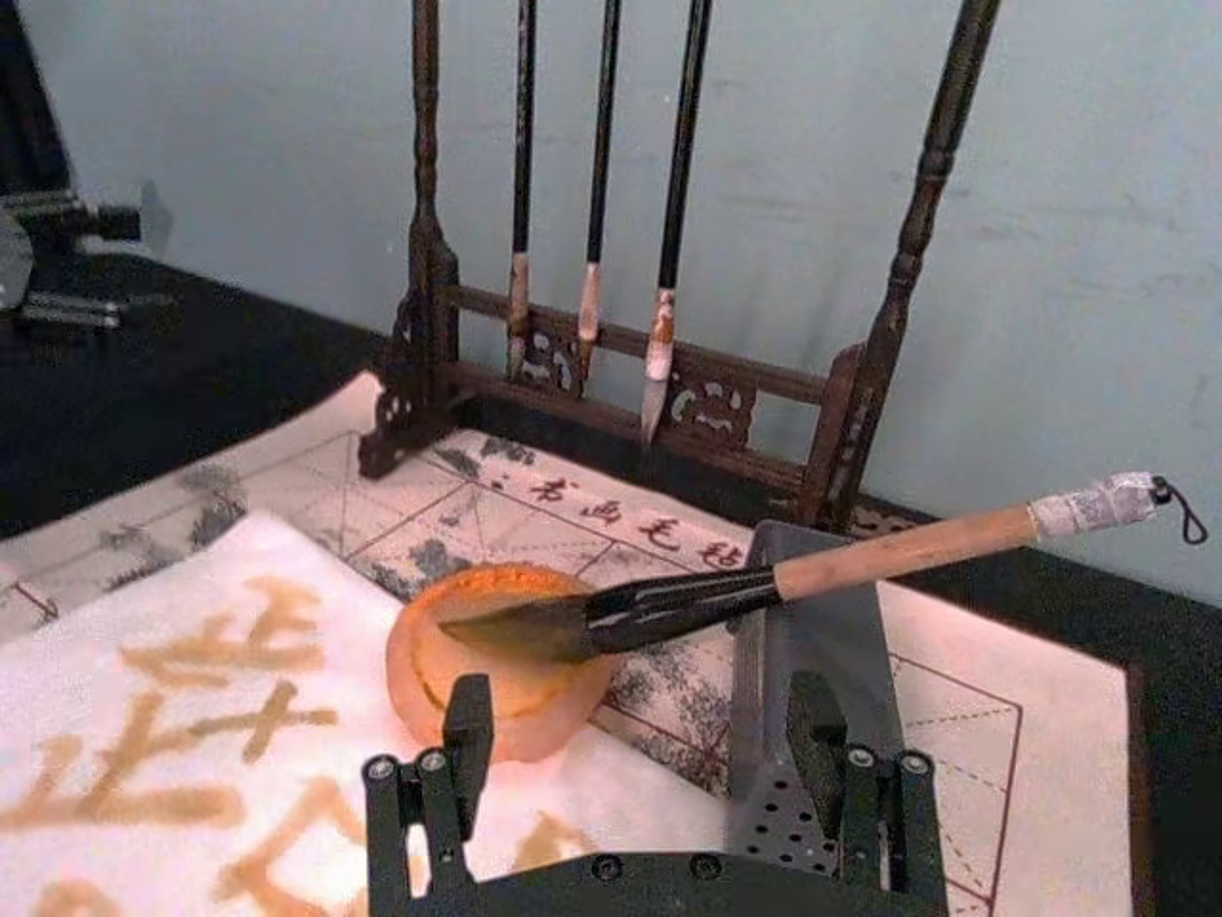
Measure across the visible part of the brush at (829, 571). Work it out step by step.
Actual size ≈ 23.9 cm
Endpoints: (478, 648), (1170, 497)
Apparent size = sqrt((1170 - 478)^2 + (648 - 497)^2) = 708 px
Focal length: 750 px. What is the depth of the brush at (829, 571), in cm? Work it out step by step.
Depth = focal length * actual size / apparent size = 750 * 23.9 / 708 = 25.3 cm
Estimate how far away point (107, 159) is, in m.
0.778
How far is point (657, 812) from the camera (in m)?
0.260
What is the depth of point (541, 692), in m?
0.286
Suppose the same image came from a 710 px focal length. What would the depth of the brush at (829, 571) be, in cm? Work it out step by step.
Depth = focal length * actual size / apparent size = 710 * 23.9 / 708 = 24.0 cm
